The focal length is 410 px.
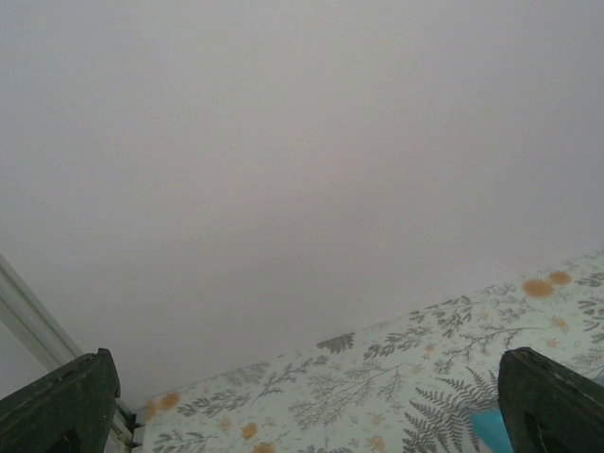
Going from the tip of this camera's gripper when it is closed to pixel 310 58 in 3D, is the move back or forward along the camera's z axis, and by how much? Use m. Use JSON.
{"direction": "forward", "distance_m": 0.304}

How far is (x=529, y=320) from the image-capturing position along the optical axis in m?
0.566

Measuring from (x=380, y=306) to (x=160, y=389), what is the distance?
350 millimetres

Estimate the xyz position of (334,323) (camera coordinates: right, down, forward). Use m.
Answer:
(0.048, 0.143, 0.606)

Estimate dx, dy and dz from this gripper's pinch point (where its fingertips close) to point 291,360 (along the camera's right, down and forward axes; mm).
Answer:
(-17, 164, 510)

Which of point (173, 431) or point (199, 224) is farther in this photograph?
point (173, 431)

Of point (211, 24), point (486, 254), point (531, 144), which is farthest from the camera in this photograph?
point (486, 254)

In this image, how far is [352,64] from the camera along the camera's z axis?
410 millimetres

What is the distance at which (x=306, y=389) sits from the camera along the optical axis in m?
0.560

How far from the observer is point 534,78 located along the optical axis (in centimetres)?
46.0

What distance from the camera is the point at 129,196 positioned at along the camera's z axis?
1.430 ft

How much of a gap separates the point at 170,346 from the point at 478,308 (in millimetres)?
447

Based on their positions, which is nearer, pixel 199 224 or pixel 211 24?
pixel 211 24

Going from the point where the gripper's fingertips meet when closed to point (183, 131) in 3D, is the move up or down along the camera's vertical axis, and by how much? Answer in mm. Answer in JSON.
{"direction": "up", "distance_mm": 131}

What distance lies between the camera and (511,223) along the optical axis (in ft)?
1.884

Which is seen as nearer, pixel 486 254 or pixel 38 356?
pixel 38 356

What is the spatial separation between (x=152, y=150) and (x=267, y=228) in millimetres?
158

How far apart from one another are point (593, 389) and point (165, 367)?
594 mm

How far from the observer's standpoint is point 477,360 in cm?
53.5

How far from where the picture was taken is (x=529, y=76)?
458 millimetres

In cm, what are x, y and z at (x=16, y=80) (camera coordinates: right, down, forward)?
(-25.7, -13.1, 36.1)

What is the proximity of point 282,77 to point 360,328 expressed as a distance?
1.278 feet

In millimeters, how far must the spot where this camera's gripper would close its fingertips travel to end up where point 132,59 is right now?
368

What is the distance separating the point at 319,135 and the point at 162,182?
0.577 feet

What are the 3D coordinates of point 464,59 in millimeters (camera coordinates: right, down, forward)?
(172, -176, 431)

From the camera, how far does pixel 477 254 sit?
1.945ft

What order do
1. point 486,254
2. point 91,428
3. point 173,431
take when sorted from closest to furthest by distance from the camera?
point 91,428 → point 173,431 → point 486,254
